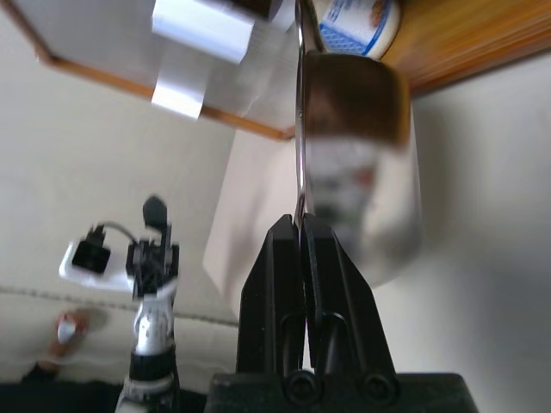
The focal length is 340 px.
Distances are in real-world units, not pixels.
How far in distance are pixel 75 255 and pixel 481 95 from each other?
0.439 m

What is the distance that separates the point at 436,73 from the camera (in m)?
0.219

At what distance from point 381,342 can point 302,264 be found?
0.027 meters

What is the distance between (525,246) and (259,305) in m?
0.156

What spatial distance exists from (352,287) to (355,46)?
9.96 inches

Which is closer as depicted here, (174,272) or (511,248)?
(511,248)

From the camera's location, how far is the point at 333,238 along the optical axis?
0.087 metres

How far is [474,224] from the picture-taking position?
0.188 meters

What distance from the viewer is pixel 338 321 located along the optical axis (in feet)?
0.227

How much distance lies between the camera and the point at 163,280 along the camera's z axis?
443mm

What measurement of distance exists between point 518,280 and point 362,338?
143mm

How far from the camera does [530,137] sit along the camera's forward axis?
6.61 inches

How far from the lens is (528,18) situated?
0.556ft

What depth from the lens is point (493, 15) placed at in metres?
0.187

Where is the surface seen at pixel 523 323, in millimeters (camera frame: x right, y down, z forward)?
(121, 57, 159)

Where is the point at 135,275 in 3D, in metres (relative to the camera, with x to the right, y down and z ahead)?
(-0.170, 0.090, 0.427)

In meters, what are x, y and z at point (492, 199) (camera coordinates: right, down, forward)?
(0.120, -0.003, 0.182)

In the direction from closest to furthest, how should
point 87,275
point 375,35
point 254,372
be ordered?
point 254,372 → point 375,35 → point 87,275

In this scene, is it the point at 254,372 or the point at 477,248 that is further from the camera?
the point at 477,248

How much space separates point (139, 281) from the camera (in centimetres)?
42.8

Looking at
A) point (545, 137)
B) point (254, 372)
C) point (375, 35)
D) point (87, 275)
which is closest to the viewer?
point (254, 372)

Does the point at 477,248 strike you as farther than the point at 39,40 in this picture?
No
